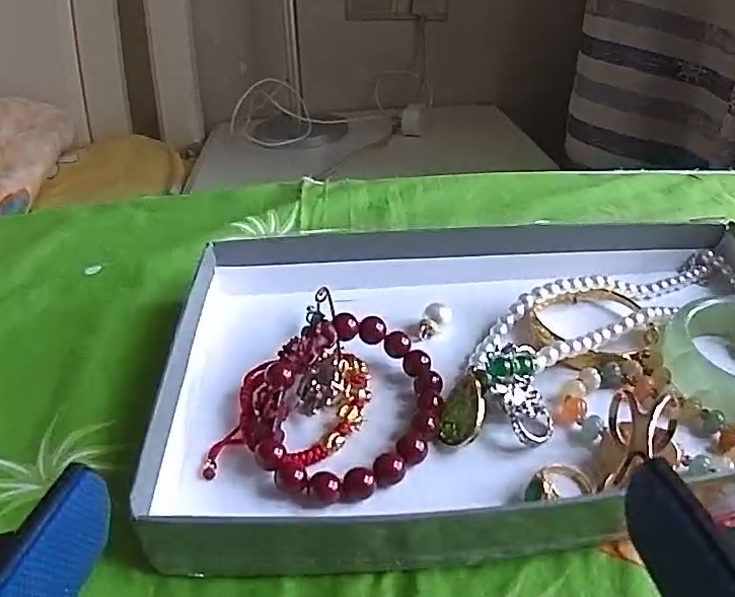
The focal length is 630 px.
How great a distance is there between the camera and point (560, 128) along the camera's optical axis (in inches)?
44.92

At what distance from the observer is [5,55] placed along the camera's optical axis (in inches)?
36.02

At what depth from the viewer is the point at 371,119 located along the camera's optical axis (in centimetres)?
102.4

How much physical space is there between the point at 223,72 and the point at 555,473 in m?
0.979

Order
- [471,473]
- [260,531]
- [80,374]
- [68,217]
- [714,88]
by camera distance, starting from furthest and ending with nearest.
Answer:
[714,88] → [68,217] → [80,374] → [471,473] → [260,531]

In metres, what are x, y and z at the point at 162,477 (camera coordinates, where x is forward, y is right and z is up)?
(0.202, -0.071, -0.062)

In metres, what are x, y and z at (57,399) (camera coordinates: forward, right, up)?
(0.256, -0.140, -0.046)

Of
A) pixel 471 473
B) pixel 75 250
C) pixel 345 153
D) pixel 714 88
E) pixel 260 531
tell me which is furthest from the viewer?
pixel 345 153

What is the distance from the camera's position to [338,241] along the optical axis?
31.4 centimetres

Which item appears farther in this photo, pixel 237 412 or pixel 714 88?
pixel 714 88

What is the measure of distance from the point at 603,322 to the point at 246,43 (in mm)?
901

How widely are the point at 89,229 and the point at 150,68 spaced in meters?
0.695

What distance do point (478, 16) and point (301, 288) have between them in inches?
34.91

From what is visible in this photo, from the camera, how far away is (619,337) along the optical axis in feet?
0.900

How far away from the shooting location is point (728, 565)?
2.87 inches

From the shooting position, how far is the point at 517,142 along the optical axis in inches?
36.80

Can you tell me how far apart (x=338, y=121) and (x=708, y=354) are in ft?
2.766

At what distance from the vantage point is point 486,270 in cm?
32.3

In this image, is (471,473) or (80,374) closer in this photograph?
(471,473)

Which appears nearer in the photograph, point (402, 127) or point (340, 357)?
point (340, 357)

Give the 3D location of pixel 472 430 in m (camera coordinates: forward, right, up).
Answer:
(0.220, 0.038, -0.047)

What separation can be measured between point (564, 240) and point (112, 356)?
0.237 metres

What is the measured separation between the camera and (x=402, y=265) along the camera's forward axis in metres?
0.320
